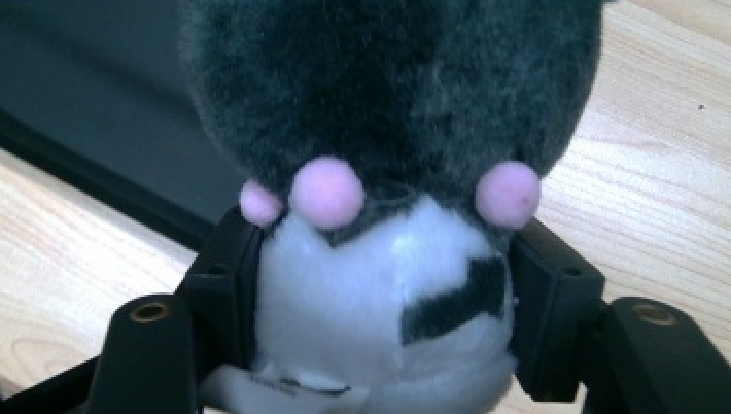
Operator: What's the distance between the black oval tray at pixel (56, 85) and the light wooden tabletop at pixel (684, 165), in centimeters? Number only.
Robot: 30.6
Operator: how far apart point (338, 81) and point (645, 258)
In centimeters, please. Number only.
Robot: 20.0
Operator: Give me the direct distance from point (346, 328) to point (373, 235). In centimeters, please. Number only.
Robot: 1.5
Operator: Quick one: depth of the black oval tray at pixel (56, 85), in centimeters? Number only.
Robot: 22.2
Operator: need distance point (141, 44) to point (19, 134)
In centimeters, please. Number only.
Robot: 8.0
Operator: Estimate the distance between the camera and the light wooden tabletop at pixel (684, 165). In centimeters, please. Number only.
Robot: 21.0
